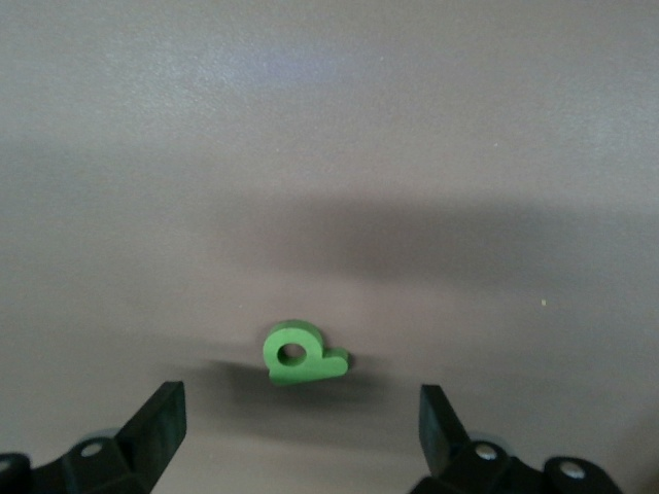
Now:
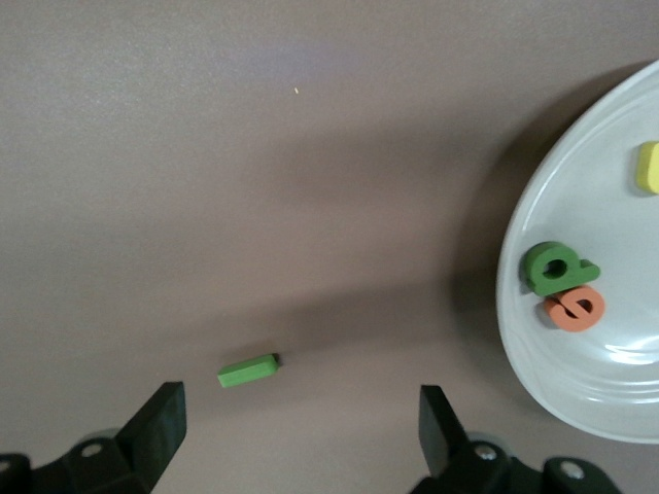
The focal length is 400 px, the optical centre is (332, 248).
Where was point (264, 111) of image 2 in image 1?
[501, 307]
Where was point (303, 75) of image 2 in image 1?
[558, 289]
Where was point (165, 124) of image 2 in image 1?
[393, 281]
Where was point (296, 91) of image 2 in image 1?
[543, 300]
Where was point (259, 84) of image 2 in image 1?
[510, 281]
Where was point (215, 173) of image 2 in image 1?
[419, 346]
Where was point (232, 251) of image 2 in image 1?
[395, 425]
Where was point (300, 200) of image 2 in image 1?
[492, 402]
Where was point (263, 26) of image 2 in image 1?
[542, 229]
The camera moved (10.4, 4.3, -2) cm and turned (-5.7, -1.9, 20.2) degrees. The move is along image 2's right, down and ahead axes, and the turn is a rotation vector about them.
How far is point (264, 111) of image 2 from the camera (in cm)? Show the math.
Same point in image 1: (501, 307)
Lens distortion: small
Without the rotation = (501, 307) rotated by (5.7, 1.9, -20.2) degrees = (519, 203)
Disparity in x = 519 - 264 = 255 px
Pixels from centre = 519 - 332 = 187 px
Depth = (focal length · move right - pixels from centre · move ahead) / disparity = (400 · 10.4 - 187 · (-2)) / 255 = (4160 - (-374)) / 255 = 4534 / 255 = 17.8 cm
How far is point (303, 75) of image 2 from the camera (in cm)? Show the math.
Same point in image 1: (558, 289)
Lens distortion: small
Without the rotation = (558, 289) rotated by (5.7, 1.9, -20.2) degrees = (570, 166)
Disparity in x = 570 - 303 = 267 px
Pixels from centre = 570 - 332 = 238 px
Depth = (focal length · move right - pixels from centre · move ahead) / disparity = (400 · 10.4 - 238 · (-2)) / 267 = (4160 - (-476)) / 267 = 4636 / 267 = 17.4 cm
